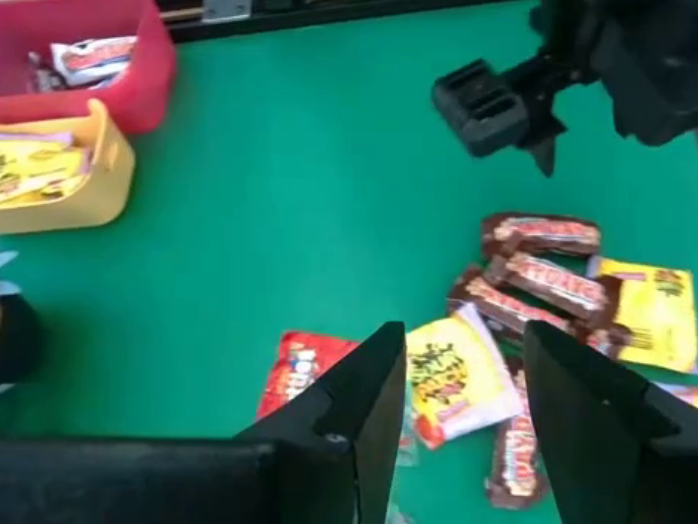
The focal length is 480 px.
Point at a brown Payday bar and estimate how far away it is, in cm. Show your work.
Position in the image: (563, 234)
Endpoints: (483, 235), (599, 233)
Span in pixels = √((599 - 483)² + (235 - 233)²) = 116 px
Physical span ≈ 8.6 cm
Distance = focal length · physical span / span in pixels = 480 · 8.6 / 116 = 35.6 cm
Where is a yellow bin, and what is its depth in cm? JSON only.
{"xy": [87, 209], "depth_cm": 39.5}
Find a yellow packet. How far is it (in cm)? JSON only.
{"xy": [658, 307], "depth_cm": 34.1}
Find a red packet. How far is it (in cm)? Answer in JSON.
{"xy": [311, 352], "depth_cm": 36.1}
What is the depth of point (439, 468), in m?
0.322
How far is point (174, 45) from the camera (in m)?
0.513
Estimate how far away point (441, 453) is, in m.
0.326
